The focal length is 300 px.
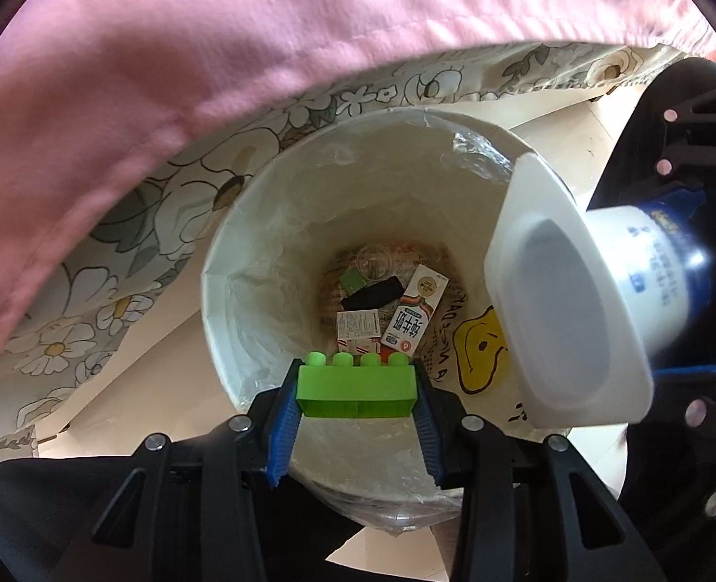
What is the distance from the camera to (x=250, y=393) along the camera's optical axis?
152mm

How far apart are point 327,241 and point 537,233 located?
278 mm

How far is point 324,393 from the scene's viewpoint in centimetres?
9.8

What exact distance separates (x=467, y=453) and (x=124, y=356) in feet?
1.69

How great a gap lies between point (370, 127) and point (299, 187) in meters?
0.06

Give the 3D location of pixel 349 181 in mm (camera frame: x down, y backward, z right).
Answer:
(-83, -214, -6)

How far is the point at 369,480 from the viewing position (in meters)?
0.14

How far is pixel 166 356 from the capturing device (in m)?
0.45

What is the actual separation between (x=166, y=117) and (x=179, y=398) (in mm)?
559

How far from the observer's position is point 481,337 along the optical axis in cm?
28.7

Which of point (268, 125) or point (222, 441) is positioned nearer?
point (222, 441)

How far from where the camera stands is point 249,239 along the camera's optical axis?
0.595 feet

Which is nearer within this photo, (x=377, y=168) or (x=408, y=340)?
(x=377, y=168)

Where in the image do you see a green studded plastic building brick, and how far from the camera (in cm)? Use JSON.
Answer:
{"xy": [357, 388], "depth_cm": 10.0}

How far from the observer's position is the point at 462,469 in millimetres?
61

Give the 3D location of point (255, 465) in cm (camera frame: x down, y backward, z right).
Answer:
(4.5, -6.3, -2.6)

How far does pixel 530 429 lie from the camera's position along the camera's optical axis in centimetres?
15.6

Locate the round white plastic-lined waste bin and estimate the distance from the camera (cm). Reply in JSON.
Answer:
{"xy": [240, 273], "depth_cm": 18.4}

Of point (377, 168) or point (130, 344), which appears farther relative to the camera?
point (130, 344)
